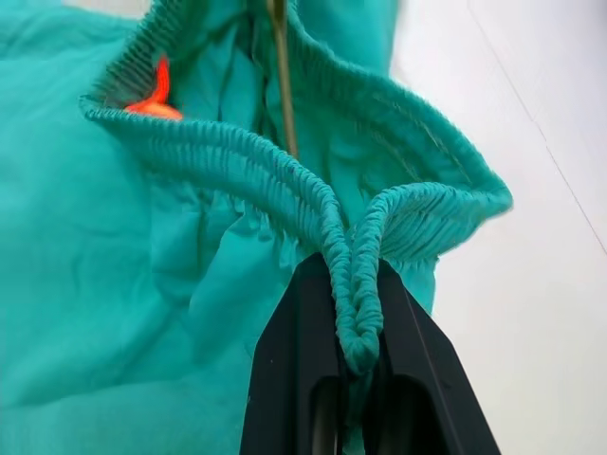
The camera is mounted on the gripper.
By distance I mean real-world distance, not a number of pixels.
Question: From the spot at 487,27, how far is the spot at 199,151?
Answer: 32.7 cm.

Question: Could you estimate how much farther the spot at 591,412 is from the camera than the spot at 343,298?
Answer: 18.4 cm.

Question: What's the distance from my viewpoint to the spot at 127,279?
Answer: 13.2 cm.

